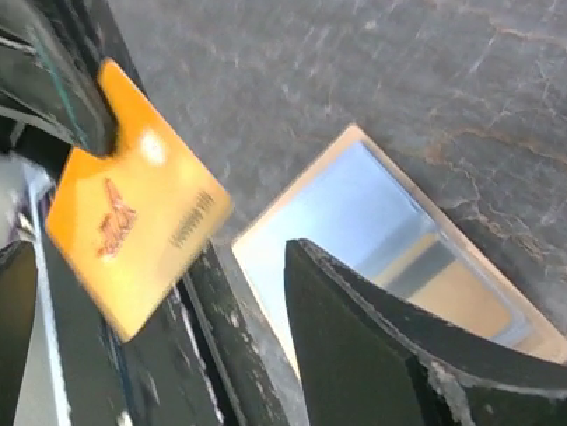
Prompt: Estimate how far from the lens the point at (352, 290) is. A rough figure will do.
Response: around 11 centimetres

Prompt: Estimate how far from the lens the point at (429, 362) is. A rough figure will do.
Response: around 8 centimetres

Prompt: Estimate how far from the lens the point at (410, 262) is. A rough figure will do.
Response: around 30 centimetres

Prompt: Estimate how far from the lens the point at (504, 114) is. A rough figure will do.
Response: around 31 centimetres

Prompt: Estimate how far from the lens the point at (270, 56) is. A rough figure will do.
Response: around 43 centimetres

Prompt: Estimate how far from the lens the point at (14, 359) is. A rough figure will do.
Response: around 12 centimetres

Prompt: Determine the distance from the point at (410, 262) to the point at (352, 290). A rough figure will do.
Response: around 19 centimetres

